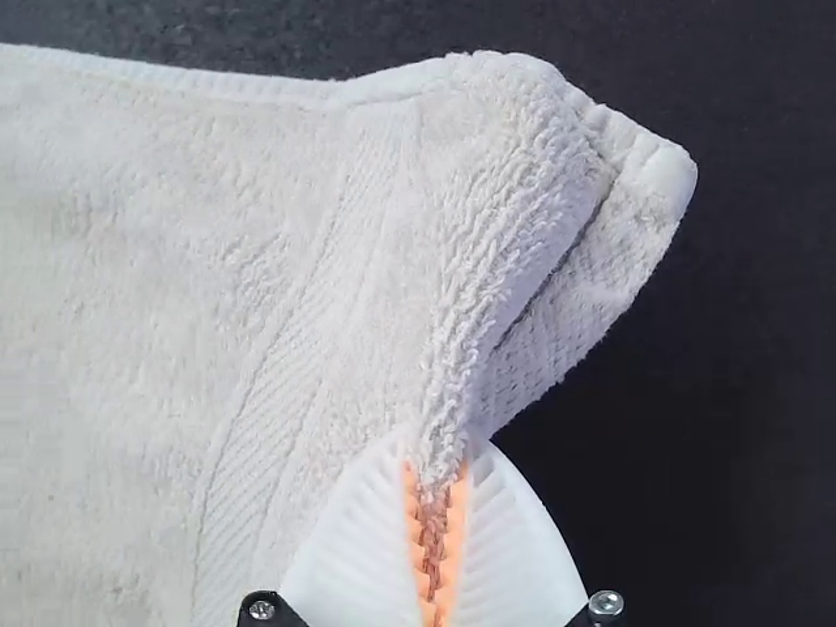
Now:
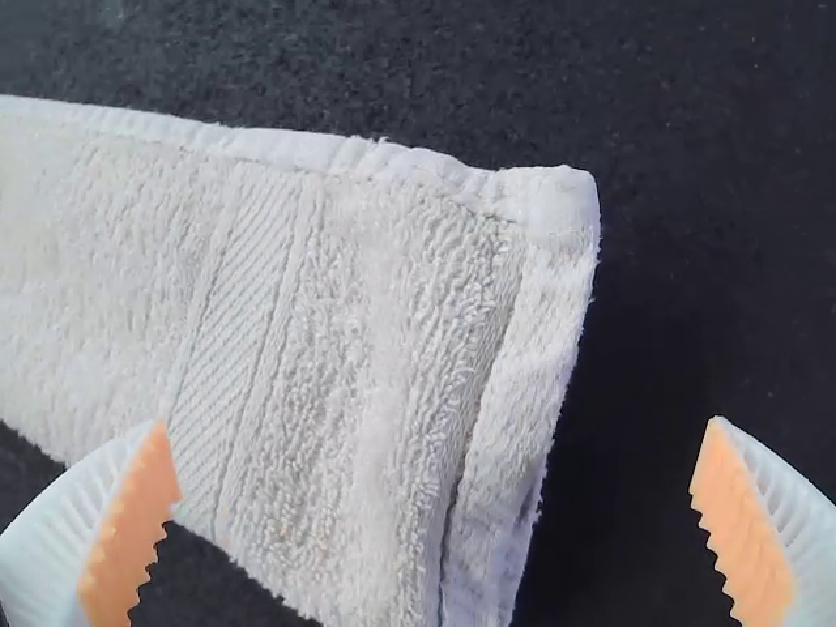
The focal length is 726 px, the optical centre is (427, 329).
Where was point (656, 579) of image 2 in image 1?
out of view
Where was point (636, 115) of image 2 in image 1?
out of view
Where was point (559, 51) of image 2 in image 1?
out of view
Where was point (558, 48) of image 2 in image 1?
out of view
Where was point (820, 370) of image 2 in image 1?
out of view
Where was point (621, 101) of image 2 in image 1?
out of view
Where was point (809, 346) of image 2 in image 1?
out of view
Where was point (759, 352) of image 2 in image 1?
out of view
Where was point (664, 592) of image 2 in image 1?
out of view
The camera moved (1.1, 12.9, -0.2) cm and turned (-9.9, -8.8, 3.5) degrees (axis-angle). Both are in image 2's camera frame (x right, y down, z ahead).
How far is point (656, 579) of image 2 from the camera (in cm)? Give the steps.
In image 1: out of view, so can't triangulate
Depth ≈ 14.8 cm
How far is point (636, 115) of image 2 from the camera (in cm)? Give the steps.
In image 1: out of view, so can't triangulate
Depth ≈ 15.8 cm
